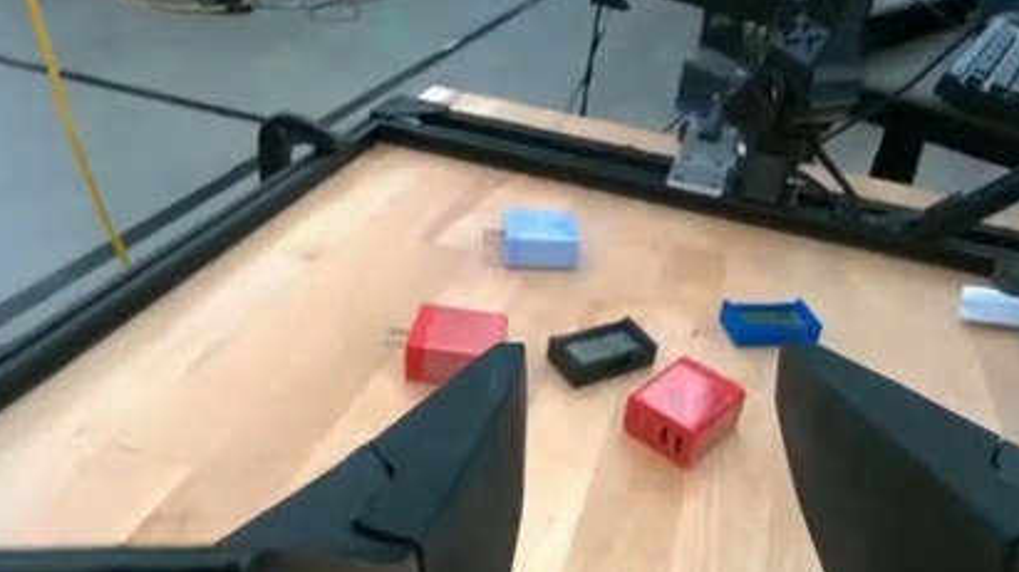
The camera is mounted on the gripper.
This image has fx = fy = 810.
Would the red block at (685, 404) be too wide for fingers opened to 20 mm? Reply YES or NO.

YES.

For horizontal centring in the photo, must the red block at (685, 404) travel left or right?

Left.

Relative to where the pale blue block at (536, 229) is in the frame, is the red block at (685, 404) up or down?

Down.

